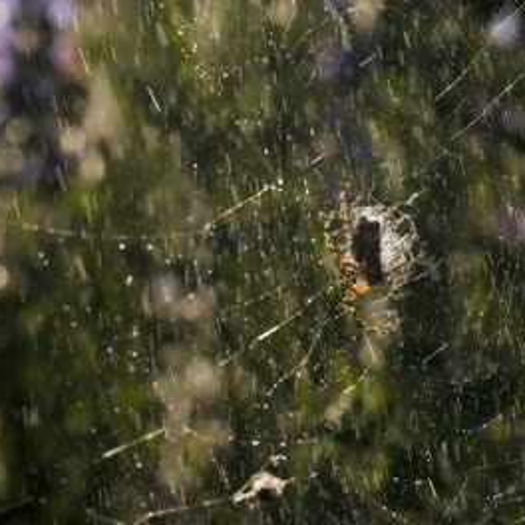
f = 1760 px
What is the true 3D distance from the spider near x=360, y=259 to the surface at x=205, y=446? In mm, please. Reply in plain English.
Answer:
The straight-line distance between the spider near x=360, y=259 and the surface at x=205, y=446 is 70 millimeters.
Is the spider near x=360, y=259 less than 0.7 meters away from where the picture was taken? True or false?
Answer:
True
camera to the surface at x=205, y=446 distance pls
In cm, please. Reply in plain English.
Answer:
The surface at x=205, y=446 has a depth from the camera of 42 centimeters.
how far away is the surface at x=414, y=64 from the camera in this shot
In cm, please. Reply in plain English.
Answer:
In camera coordinates, the surface at x=414, y=64 has a depth of 44 centimeters.
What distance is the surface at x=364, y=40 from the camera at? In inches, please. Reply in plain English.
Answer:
In this image, the depth of the surface at x=364, y=40 is roughly 17 inches.
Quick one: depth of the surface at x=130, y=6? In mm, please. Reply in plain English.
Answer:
The surface at x=130, y=6 appears at a camera distance of 440 millimeters.
